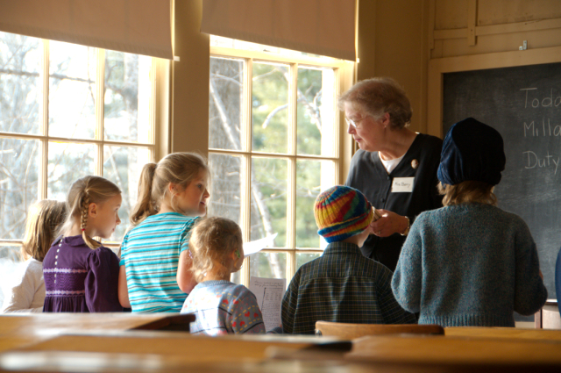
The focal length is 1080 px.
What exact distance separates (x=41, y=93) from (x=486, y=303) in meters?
3.27

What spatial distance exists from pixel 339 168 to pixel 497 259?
179 inches

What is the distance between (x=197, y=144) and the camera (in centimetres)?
616

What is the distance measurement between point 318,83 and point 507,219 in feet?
14.8

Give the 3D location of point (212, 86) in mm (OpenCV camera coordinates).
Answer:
(-413, -607, 6547)

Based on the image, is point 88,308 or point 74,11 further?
point 74,11

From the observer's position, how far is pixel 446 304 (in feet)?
9.70

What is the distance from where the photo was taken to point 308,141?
732 cm

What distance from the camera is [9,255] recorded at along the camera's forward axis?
5.26m

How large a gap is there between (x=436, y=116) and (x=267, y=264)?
6.13 ft

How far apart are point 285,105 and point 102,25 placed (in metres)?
1.99

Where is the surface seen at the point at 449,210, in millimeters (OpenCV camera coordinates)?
(478, 67, 3051)

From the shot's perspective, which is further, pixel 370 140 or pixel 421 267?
pixel 370 140

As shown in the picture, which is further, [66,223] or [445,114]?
[445,114]

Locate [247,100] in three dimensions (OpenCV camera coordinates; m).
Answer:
(-0.21, -0.54, 6.83)

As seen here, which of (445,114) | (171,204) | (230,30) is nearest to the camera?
(171,204)

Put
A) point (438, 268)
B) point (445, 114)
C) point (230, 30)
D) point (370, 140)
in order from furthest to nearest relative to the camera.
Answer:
point (445, 114) → point (230, 30) → point (370, 140) → point (438, 268)

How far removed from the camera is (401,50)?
25.8 feet

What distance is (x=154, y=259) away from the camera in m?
3.92

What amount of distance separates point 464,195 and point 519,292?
1.06ft

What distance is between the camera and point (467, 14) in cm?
778

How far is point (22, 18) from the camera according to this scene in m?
4.94

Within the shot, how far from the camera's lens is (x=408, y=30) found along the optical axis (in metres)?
7.91
